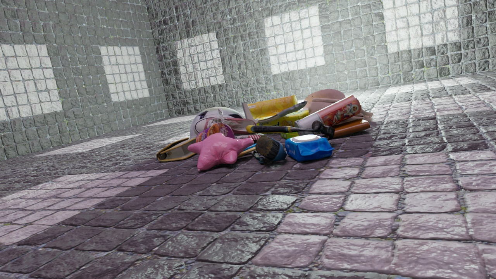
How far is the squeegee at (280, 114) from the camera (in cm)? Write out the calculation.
Edge pixels: (242, 106), (306, 104)
Physical size across the view ≈ 24.9 cm
Size in the image = sqrt((306 - 242)^2 + (106 - 104)^2) = 64 px
Focal length ≈ 360 px
Distance = focal length * physical size / size in the image = 360 * 24.9 / 64 = 140.1 cm
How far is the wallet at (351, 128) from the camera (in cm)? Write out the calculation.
Edge pixels: (334, 133), (369, 123)
Physical size across the view ≈ 12.1 cm
Size in the image = sqrt((369 - 334)^2 + (133 - 123)^2) = 36 px
Distance = focal length * physical size / size in the image = 360 * 12.1 / 36 = 121.0 cm
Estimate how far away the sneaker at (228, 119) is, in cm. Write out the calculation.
Edge pixels: (190, 128), (255, 123)
Physical size across the view ≈ 24.0 cm
Size in the image = sqrt((255 - 190)^2 + (128 - 123)^2) = 65 px
Distance = focal length * physical size / size in the image = 360 * 24.0 / 65 = 132.9 cm
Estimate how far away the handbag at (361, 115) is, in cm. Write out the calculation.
Edge pixels: (312, 98), (371, 120)
Physical size across the view ≈ 23.6 cm
Size in the image = sqrt((371 - 312)^2 + (120 - 98)^2) = 63 px
Distance = focal length * physical size / size in the image = 360 * 23.6 / 63 = 134.9 cm
